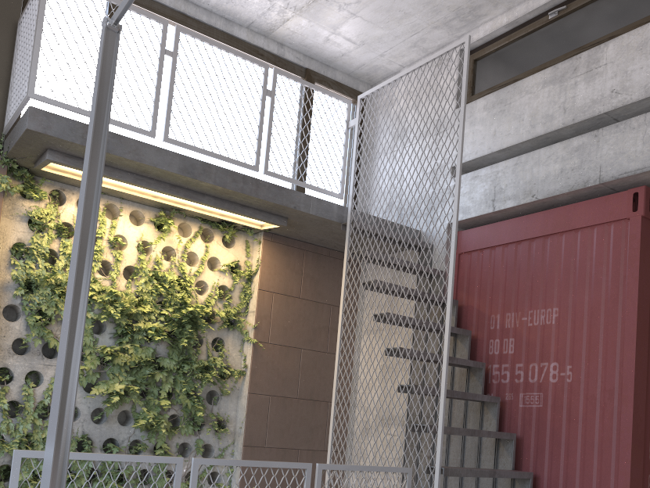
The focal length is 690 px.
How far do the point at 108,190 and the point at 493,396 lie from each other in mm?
3737

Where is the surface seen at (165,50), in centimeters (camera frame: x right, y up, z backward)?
(-122, 146, -560)

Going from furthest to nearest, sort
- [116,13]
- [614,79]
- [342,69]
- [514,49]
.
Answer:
1. [342,69]
2. [514,49]
3. [614,79]
4. [116,13]

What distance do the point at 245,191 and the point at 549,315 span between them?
2.68 metres

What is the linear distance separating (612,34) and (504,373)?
2.79 m

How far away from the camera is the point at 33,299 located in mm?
5571

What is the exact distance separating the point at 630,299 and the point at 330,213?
2.62 meters

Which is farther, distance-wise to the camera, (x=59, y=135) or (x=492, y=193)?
(x=492, y=193)

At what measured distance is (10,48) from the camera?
5.79m

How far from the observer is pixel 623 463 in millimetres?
4656

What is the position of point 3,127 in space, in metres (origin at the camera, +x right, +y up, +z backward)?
(-2.52, 0.90, -5.64)

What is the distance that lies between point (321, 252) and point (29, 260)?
9.20 feet

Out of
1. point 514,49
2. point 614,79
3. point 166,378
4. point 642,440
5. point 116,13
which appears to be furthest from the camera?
point 514,49

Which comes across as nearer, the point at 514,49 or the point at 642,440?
the point at 642,440

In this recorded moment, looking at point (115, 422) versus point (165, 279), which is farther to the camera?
point (165, 279)

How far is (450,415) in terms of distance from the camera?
5966mm

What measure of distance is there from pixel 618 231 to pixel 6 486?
16.8 ft

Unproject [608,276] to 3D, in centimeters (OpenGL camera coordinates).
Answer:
(214, -24, -519)

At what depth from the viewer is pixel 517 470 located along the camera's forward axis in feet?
17.7

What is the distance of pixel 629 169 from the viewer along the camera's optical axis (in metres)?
5.15

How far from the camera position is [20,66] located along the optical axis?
18.0 ft

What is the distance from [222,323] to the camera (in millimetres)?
6559

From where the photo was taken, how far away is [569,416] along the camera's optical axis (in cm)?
513
